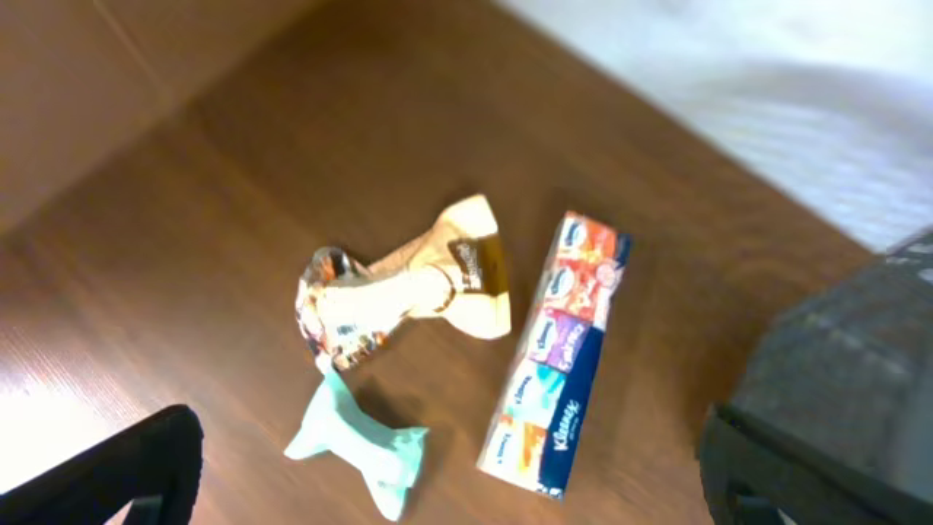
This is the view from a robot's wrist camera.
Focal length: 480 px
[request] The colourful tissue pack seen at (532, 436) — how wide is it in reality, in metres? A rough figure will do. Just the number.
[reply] 0.08
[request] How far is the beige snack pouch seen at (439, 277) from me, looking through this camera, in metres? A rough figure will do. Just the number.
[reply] 0.48
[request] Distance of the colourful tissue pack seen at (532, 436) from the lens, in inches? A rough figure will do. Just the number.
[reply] 16
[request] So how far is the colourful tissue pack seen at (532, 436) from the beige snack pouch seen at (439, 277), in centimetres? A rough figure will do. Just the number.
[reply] 17
